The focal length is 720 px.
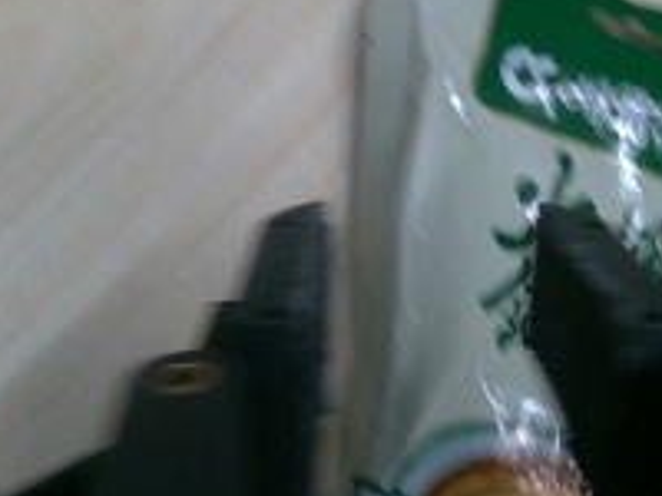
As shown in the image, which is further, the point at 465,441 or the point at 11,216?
the point at 11,216

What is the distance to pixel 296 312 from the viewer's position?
7.9 centimetres

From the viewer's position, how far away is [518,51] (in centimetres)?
15.7

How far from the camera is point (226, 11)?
0.171 meters

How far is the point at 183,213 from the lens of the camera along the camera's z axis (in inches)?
6.06

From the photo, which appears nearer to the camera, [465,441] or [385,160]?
[465,441]

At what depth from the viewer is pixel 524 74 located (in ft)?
0.513

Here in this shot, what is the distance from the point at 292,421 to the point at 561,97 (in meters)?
0.108

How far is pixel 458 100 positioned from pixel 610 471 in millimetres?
98

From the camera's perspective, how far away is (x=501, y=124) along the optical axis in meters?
0.156

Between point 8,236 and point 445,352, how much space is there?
8.9 cm

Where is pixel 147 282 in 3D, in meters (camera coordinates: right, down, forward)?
(-0.037, 0.007, 0.149)

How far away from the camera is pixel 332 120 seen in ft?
0.547

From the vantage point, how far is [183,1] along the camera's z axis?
170mm

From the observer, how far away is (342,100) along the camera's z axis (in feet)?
0.553

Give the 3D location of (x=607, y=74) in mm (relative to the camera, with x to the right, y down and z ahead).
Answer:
(62, -39, 157)

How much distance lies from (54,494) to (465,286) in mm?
89

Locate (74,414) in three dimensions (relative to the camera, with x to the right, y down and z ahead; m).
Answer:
(-0.049, 0.032, 0.142)

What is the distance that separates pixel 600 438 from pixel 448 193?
0.078m

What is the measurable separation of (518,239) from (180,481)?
3.99 inches

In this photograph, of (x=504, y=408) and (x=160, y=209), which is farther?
(x=160, y=209)
